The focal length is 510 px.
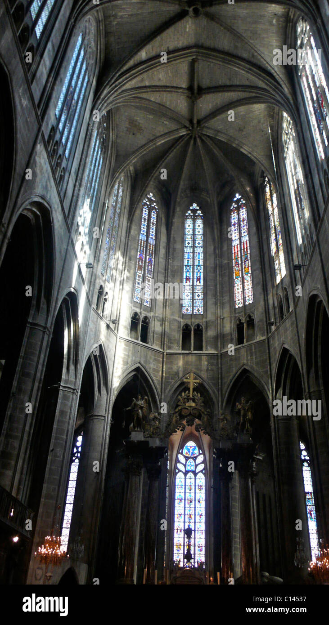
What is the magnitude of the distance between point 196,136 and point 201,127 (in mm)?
1054

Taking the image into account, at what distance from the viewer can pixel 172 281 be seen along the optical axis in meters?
27.9

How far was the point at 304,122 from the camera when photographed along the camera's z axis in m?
19.7

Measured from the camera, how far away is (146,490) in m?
22.8

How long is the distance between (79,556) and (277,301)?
13.3 meters

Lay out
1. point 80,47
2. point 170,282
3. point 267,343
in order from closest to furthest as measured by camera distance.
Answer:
1. point 80,47
2. point 267,343
3. point 170,282

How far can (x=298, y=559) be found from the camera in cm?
1775

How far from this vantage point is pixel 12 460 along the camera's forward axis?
1349 centimetres

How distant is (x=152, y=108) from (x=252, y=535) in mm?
19954

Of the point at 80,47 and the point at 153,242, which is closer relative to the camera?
the point at 80,47

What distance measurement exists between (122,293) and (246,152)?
9.63 meters

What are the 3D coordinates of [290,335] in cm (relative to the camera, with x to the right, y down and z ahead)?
(518, 95, 2088)

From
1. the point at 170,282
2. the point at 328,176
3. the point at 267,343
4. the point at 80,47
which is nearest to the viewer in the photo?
the point at 328,176

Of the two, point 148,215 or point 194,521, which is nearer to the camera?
point 194,521

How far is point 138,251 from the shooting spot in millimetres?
27547

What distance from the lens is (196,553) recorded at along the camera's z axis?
2295cm

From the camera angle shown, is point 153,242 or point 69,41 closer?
point 69,41

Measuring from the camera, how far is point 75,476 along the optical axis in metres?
24.7

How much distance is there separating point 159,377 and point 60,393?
716 centimetres

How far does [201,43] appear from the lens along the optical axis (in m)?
23.1

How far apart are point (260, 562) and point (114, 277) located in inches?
581

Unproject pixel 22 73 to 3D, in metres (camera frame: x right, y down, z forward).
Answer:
(-3.55, -5.98, 12.74)

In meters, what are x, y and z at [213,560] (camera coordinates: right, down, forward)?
(2.13, 10.89, 22.33)
